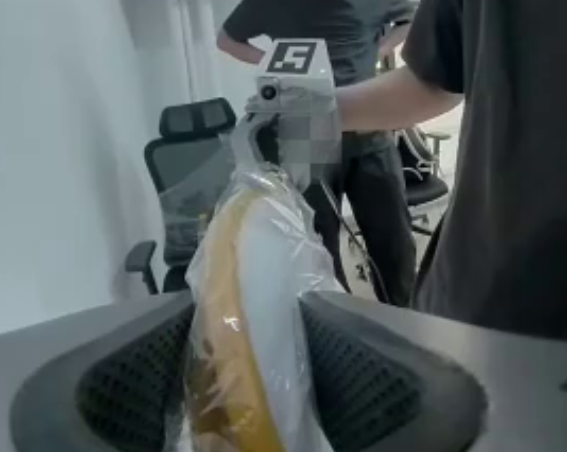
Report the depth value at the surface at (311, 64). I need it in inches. 12.6 in.
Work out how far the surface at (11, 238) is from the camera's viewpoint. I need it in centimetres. 49.6 cm.
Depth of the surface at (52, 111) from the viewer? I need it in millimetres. 663 mm.
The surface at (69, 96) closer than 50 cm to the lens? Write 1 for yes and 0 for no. 0
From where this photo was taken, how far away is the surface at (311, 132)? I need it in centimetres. 32.5 cm.
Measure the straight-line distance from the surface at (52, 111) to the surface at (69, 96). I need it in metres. 0.145 m.
